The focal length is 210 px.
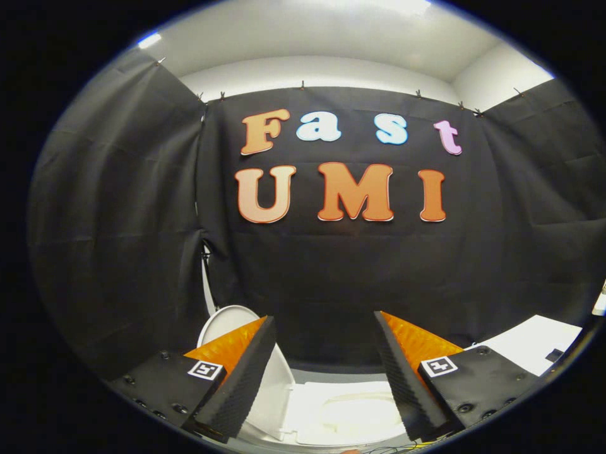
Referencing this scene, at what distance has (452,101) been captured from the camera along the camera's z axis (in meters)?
0.999

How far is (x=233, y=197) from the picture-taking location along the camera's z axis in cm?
114.4

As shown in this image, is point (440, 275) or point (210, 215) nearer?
point (440, 275)

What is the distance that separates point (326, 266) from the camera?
1.028 m

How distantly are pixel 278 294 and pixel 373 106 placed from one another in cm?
146.0

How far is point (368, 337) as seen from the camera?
3.238 ft

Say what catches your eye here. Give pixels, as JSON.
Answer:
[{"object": "white plastic toilet lid", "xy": [230, 325]}]

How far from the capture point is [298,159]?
42.32 inches

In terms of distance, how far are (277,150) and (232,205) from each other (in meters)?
0.442

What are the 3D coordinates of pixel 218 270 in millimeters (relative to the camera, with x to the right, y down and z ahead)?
(-530, 300, 1189)

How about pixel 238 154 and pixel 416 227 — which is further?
pixel 238 154

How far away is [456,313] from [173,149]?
194.6cm

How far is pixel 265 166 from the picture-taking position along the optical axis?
110.1cm

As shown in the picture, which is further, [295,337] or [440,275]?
[295,337]

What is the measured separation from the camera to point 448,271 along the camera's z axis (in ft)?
2.938

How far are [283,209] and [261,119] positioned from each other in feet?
2.290

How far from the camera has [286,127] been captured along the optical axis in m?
1.111

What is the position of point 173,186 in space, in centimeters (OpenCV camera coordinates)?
(-70.5, -25.5, 94.0)
